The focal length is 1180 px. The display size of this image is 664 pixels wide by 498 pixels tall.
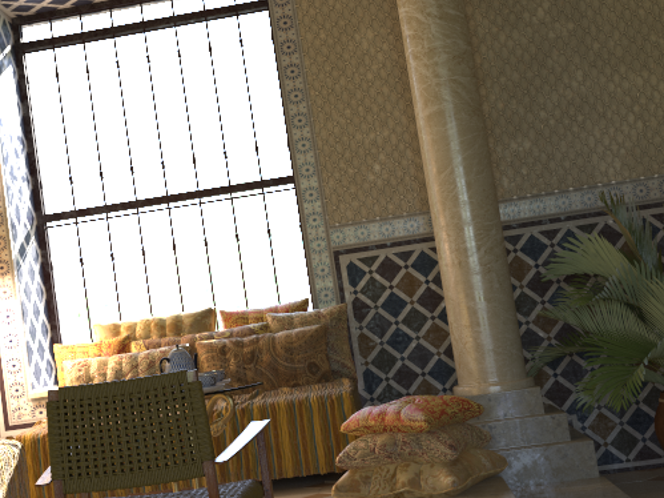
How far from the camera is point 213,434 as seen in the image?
761 centimetres

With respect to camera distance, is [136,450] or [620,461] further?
[620,461]

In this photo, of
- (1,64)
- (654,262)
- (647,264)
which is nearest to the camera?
(647,264)

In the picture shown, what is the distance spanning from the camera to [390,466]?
28.1 ft

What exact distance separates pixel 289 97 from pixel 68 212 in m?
2.76

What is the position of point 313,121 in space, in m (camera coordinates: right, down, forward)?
(-0.18, -1.19, 11.07)

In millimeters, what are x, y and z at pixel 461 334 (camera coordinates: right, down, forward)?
(1071, 717, 10066)

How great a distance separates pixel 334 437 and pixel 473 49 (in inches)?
153

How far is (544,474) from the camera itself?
9532 millimetres

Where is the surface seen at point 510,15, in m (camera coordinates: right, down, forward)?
(1.63, -2.16, 11.02)

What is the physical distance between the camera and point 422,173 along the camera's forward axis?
36.0ft

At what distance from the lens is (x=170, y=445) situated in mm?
4536

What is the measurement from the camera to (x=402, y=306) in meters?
10.9

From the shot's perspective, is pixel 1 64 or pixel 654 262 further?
pixel 1 64

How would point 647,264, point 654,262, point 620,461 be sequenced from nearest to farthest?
1. point 647,264
2. point 654,262
3. point 620,461

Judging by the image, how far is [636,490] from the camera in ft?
32.0

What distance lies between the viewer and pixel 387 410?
865 cm

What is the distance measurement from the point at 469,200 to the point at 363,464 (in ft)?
8.49

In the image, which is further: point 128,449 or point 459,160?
point 459,160

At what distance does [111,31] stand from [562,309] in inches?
215

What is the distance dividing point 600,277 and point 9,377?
5.49 meters

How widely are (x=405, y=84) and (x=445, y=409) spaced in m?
3.59

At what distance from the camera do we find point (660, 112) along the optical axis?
35.8 ft
